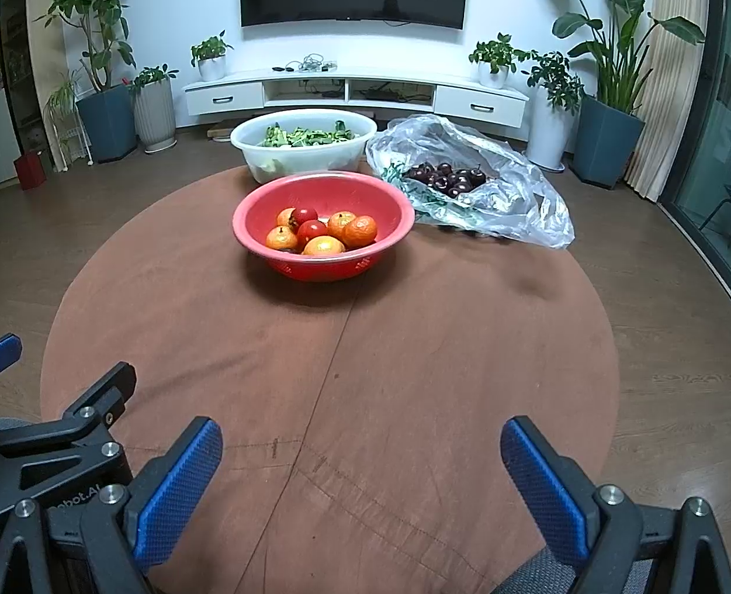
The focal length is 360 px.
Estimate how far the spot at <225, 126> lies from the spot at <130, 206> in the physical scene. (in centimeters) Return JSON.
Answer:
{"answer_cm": 91.5}
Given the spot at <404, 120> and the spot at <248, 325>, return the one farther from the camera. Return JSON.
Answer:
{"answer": "spot at <404, 120>"}
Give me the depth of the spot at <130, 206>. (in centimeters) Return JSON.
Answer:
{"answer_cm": 148.4}
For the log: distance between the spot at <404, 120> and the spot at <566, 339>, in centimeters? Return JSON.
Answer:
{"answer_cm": 37.5}
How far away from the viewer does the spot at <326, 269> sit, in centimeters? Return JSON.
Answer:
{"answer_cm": 33.6}
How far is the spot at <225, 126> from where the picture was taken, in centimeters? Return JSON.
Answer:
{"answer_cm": 205.5}
